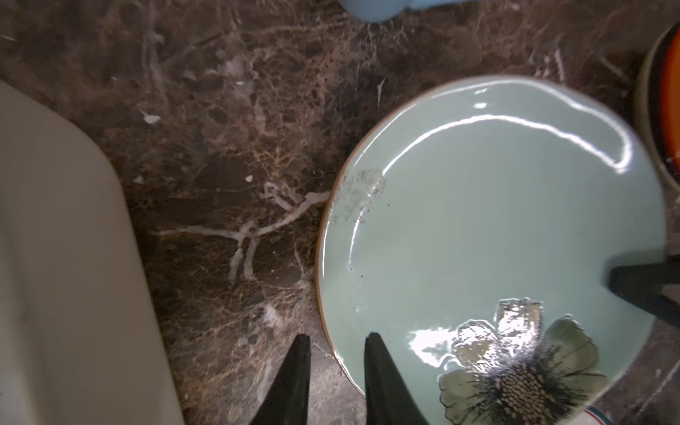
**The plate @ (478, 228) is how far from the camera?
(A) 15 cm
(B) 30 cm
(C) 132 cm
(D) 63 cm**
(A)

**How far apart, point to point, are point (608, 351) and the plate @ (478, 228)?
(A) 11 cm
(B) 3 cm
(C) 5 cm
(D) 21 cm**
(A)

**How far does the camera sit from point (595, 174)?
(A) 26 cm
(B) 51 cm
(C) 14 cm
(D) 7 cm**
(C)

**What is the depth separation between point (152, 153) and point (551, 316), the farther of the two?
(A) 3 cm
(B) 5 cm**
(A)

